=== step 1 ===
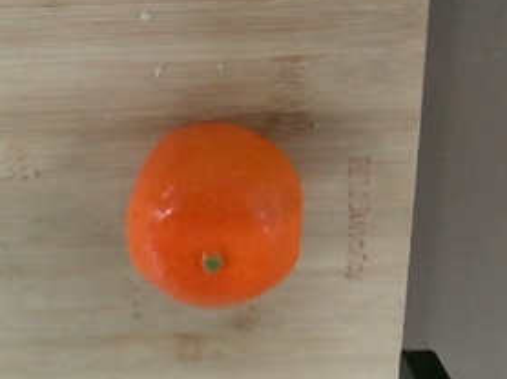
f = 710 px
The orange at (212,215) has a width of 0.068 m.
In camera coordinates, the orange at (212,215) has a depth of 0.262 m.
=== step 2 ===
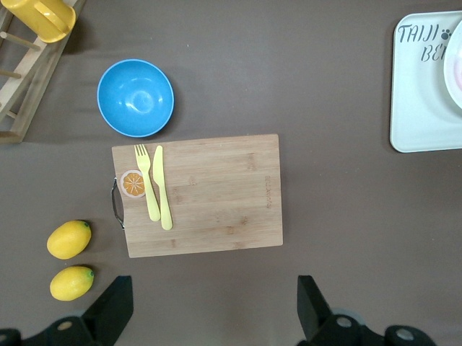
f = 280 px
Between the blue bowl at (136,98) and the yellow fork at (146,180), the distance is 0.160 m.
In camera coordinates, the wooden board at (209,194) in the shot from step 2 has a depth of 0.572 m.
